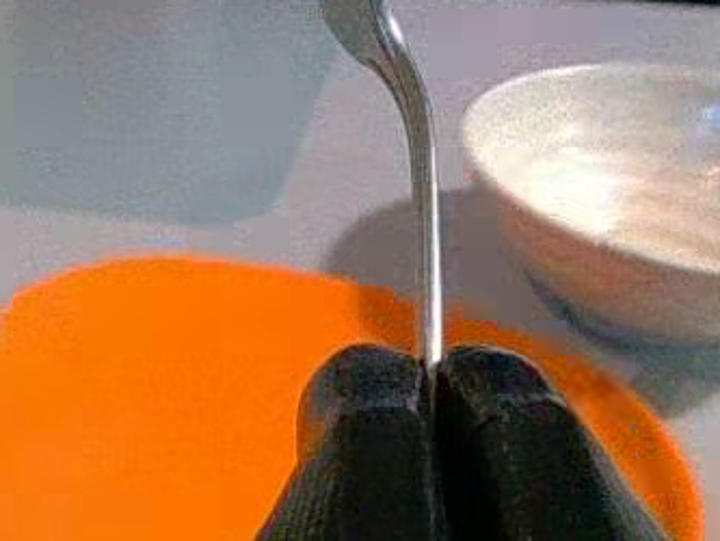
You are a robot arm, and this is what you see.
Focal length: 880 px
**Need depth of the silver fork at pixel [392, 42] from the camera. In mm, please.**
About 114 mm.

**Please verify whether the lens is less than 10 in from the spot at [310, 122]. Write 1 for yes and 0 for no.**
0

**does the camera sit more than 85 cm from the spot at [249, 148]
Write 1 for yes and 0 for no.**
0

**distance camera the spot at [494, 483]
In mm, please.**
About 70 mm.

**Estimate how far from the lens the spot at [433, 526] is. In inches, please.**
About 2.5 in.

